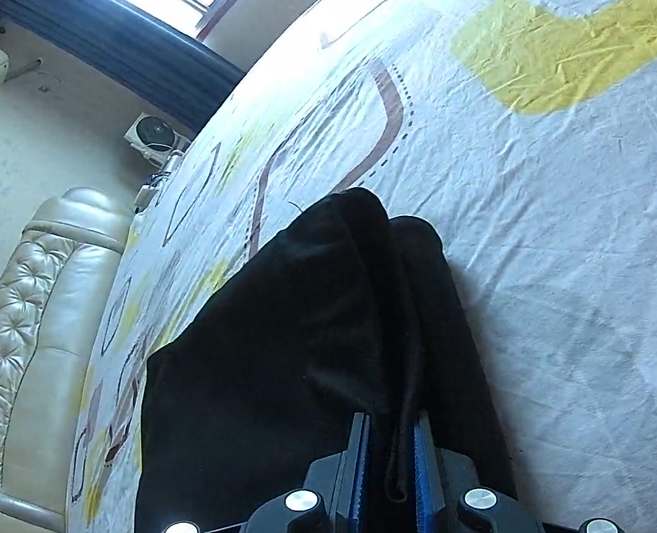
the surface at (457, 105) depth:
0.27 metres
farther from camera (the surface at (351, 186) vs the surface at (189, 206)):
The surface at (189, 206)
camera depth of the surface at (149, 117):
2.62 metres
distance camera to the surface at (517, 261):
0.16 metres
